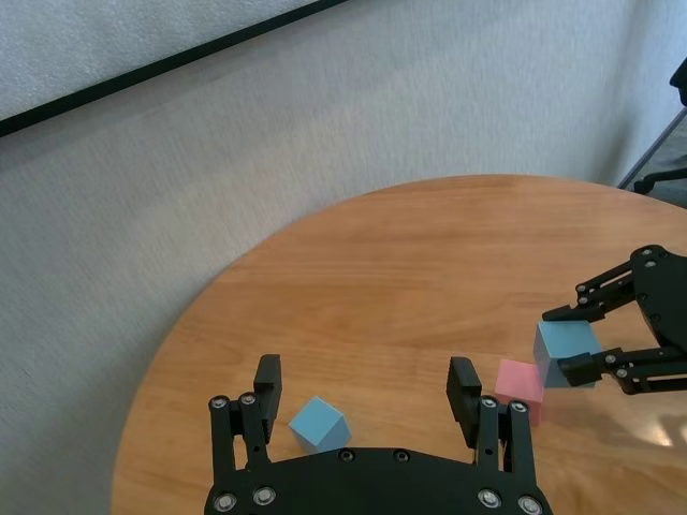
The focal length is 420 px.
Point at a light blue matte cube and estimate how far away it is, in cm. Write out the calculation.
Pixel: (320, 428)
Edge pixels: (303, 447), (340, 410)
Span in the image = √((340 - 303)² + (447 - 410)²) = 52 px
True span ≈ 3.6 cm
Depth = focal length × true span / span in the image = 420 × 3.6 / 52 = 29.1 cm
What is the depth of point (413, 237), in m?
0.499
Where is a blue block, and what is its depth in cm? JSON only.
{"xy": [559, 340], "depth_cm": 25.5}
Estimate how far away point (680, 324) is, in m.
0.214
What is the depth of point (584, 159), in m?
1.316
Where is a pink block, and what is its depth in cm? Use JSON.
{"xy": [519, 381], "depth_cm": 28.9}
